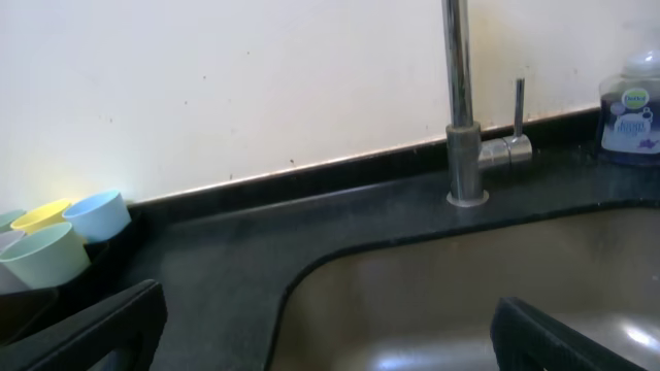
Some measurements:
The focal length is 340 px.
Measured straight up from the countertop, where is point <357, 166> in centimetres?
3.6 centimeters
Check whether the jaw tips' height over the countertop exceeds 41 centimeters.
No
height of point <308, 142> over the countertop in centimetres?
8.1 centimeters
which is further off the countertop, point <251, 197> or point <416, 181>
Point <251, 197>
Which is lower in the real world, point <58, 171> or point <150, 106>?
Point <58, 171>
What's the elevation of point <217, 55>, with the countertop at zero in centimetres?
22.2 centimeters
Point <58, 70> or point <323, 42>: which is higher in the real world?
Point <58, 70>
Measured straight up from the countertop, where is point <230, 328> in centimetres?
0.0 centimeters
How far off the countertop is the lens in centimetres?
23.9 centimeters
